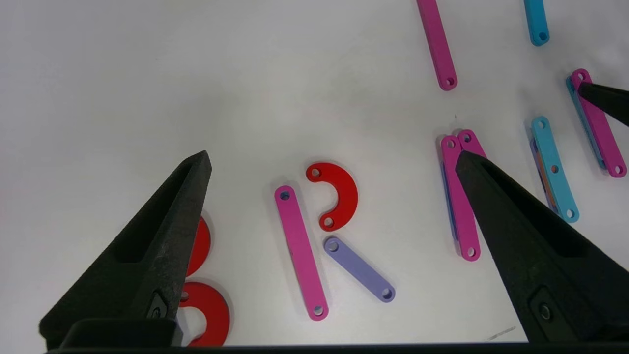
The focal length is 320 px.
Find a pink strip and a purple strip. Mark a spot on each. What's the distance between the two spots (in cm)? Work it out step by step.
Pink strip: at (300, 251), depth ≈ 30.2 cm
Purple strip: at (360, 270), depth ≈ 31.2 cm
Offset in the image plane ≈ 6.2 cm
Depth offset = 31.2 − 30.2 = 1.0 cm
Distance = √(offset in the image plane² + depth offset²) = √(6.2² + 1.0²) = 6.3 cm
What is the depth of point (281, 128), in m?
0.321
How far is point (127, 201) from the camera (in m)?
0.297
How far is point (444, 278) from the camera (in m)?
0.325
